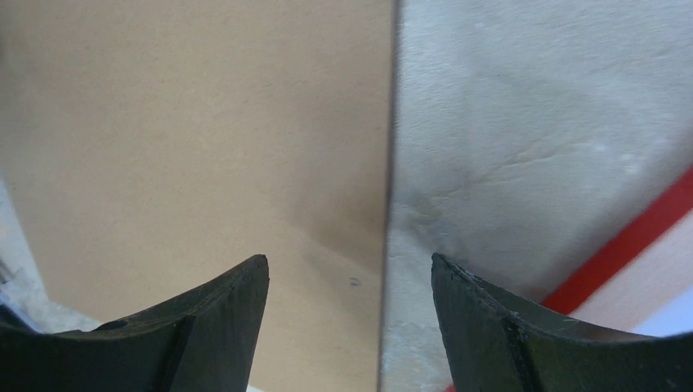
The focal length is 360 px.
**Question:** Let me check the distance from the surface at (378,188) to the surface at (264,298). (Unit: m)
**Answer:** 0.064 metres

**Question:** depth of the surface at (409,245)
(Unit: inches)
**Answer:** 6.1 inches

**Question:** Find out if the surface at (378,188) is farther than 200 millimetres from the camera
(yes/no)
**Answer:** no

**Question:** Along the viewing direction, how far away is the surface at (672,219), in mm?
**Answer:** 112 millimetres

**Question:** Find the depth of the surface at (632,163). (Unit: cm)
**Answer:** 11.2 centimetres

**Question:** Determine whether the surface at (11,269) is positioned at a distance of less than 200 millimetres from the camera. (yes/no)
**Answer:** no

